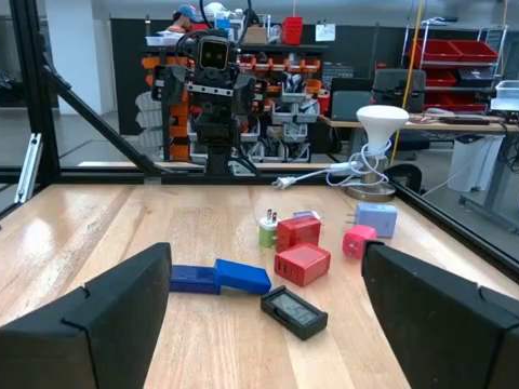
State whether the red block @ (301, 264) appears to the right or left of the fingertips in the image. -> right
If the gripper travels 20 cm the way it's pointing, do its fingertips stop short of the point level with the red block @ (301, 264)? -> yes
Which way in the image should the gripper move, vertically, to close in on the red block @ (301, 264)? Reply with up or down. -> down
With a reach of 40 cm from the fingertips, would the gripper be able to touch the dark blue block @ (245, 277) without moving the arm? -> yes
